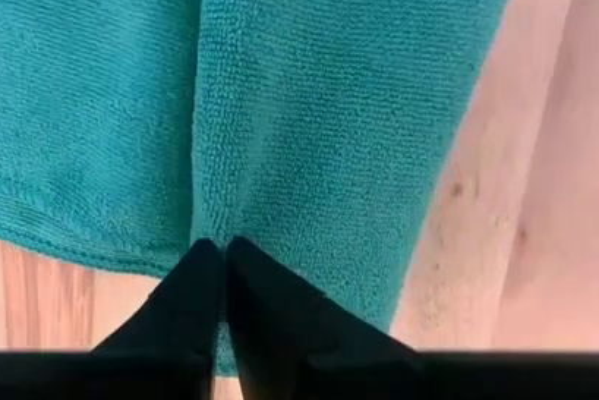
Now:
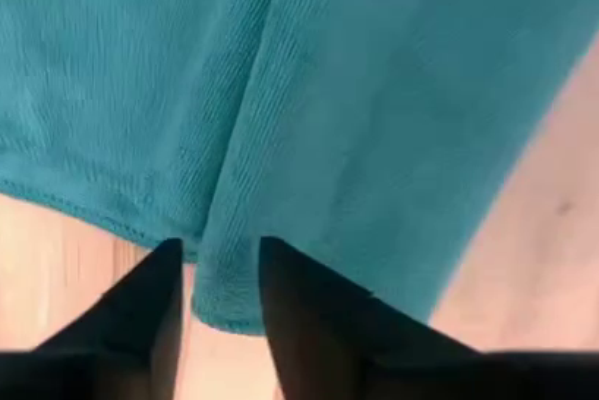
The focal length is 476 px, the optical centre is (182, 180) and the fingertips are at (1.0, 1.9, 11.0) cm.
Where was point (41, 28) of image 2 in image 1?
out of view
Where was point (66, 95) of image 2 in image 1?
out of view
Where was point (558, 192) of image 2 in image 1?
[449, 175]
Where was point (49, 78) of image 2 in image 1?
out of view
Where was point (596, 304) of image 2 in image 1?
[498, 294]
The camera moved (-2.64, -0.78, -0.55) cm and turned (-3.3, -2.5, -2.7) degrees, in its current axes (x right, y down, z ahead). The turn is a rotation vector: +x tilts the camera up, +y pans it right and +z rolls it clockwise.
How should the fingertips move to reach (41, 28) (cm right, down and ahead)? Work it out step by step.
Match in image 1: out of view, so can't triangulate
Depth by eye ≈ 13.6 cm
Right of the camera = (x - centre x) * depth / focal length = (41 - 182) * 13.6 / 476 = -4.0 cm
Down from the camera = (y - centre y) * depth / focal length = (28 - 180) * 13.6 / 476 = -4.3 cm
From the fingertips = (right, down, depth) - fingertips = (-4.0, -4.3, 13.6) - (1.0, 1.9, 11.0) = (-5.0, -6.2, 2.6) cm
Would the fingertips close on that exact spot? no
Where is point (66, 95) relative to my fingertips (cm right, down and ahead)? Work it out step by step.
Match in image 1: out of view, so can't triangulate
Depth by eye ≈ 14.0 cm
Right of the camera = (x - centre x) * depth / focal length = (66 - 182) * 14.0 / 476 = -3.4 cm
Down from the camera = (y - centre y) * depth / focal length = (95 - 180) * 14.0 / 476 = -2.5 cm
From the fingertips = (right, down, depth) - fingertips = (-3.4, -2.5, 14.0) - (1.0, 1.9, 11.0) = (-4.4, -4.4, 3.0) cm
Would the fingertips close on that exact spot? no
